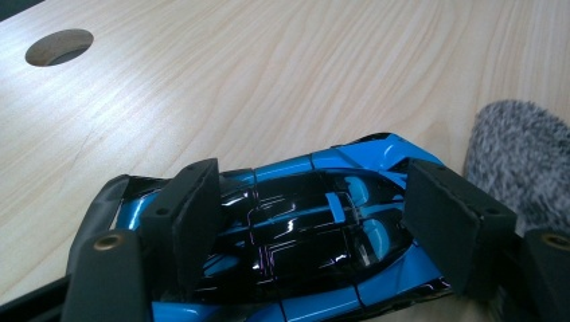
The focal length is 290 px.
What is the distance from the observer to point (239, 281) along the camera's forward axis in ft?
0.264

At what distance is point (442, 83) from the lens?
0.183 meters

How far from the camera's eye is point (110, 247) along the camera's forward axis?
0.060 meters

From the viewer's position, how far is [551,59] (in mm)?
191

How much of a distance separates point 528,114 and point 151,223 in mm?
138

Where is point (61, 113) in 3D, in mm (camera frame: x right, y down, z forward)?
(-143, -31, 185)

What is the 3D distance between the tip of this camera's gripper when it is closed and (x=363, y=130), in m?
0.066

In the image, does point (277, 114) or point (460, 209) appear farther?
point (277, 114)

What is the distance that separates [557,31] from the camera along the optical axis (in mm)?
208

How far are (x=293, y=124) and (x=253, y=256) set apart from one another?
101 millimetres

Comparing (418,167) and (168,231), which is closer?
(168,231)

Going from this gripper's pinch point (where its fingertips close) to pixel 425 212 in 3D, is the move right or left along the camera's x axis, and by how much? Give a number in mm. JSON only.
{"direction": "right", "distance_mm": 29}

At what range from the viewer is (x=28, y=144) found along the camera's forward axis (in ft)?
0.559

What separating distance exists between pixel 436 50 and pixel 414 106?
0.202ft

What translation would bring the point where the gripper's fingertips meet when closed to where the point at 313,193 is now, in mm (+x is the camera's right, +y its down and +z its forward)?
(0, 3, -19)

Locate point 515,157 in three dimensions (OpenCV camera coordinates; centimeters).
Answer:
(7.7, -0.1, 9.6)

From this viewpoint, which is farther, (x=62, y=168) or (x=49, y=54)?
(x=49, y=54)

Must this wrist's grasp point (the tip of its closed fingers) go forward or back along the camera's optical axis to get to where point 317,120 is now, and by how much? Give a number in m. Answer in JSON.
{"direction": "forward", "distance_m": 0.057}

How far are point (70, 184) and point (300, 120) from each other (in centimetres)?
12.9

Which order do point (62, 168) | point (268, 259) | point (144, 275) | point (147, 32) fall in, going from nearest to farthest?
point (144, 275) → point (268, 259) → point (62, 168) → point (147, 32)

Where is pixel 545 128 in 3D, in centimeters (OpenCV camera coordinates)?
(9.0, -1.2, 10.0)

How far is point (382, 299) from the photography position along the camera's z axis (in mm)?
81

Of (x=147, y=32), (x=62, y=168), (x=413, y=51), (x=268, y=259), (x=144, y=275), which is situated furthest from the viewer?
(x=147, y=32)

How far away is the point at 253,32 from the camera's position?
8.92 inches

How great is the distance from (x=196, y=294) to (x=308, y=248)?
33 mm

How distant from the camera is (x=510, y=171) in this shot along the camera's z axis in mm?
96

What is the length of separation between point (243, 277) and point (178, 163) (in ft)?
0.312
